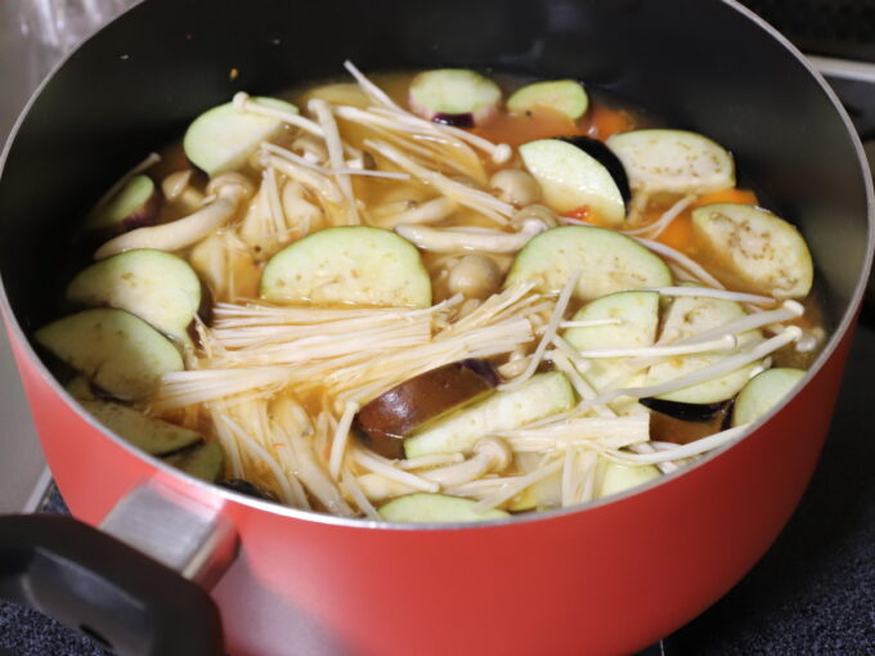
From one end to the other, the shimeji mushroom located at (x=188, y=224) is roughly 5.0 centimeters.
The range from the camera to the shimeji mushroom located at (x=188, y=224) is 47.4 centimeters.
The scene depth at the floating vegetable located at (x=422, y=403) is 41.8 centimeters.
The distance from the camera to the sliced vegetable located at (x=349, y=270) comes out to 45.9 centimeters.
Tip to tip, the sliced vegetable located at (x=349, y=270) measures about 4.6 centimeters.
